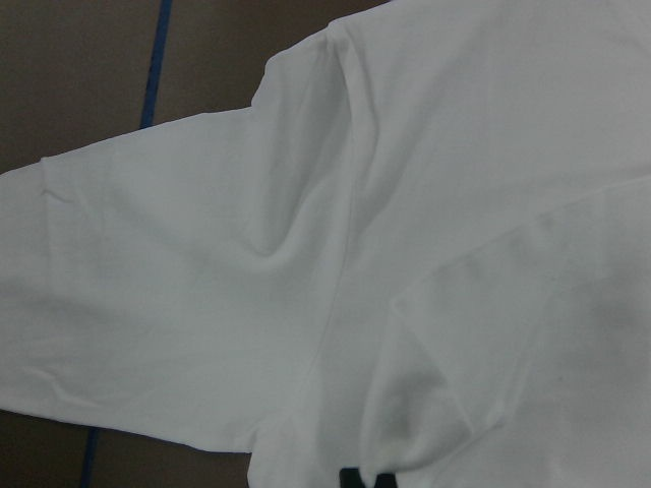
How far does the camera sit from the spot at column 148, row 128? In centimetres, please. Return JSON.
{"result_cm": 32.8}
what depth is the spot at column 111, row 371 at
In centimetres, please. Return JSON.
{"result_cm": 30.0}
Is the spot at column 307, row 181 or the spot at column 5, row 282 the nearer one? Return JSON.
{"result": "spot at column 307, row 181"}
